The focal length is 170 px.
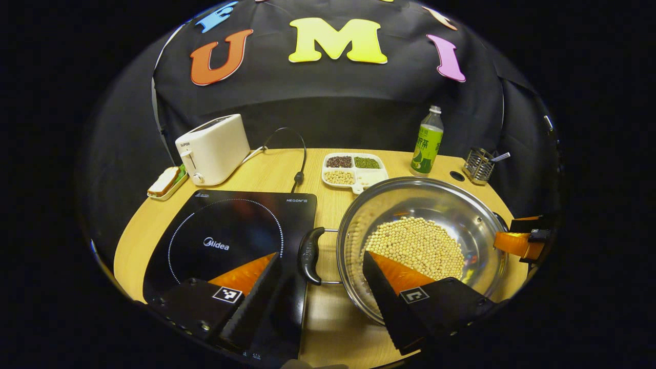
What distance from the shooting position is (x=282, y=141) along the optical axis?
598 mm

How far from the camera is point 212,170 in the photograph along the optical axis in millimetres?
345

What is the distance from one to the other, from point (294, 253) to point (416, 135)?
662 mm

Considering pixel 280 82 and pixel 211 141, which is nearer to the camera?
pixel 211 141

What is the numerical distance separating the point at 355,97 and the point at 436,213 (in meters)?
0.494

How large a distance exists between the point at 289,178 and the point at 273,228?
210mm

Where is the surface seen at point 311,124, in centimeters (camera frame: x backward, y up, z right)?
(-56.1, 26.4, -5.5)

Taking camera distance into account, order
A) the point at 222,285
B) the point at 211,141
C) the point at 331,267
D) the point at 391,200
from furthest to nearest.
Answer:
the point at 211,141 → the point at 391,200 → the point at 331,267 → the point at 222,285

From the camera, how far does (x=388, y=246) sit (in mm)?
235

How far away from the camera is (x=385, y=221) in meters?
0.269

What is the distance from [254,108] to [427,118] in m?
0.572

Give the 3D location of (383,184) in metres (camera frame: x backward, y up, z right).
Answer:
(-0.245, 0.006, 0.088)

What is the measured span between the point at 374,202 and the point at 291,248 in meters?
0.141

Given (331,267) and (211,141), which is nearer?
(331,267)

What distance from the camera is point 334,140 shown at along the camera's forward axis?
0.604 metres

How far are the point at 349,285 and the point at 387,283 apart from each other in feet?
0.156

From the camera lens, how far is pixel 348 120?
55.2 cm

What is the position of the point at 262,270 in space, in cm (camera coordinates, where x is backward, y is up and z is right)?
(-11.1, -7.7, -5.2)

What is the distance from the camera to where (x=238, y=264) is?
16.1cm

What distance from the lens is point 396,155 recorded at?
505 millimetres

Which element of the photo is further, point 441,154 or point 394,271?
point 441,154

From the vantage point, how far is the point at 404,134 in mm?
577

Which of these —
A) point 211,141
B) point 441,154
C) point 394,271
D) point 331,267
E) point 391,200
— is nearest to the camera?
point 394,271
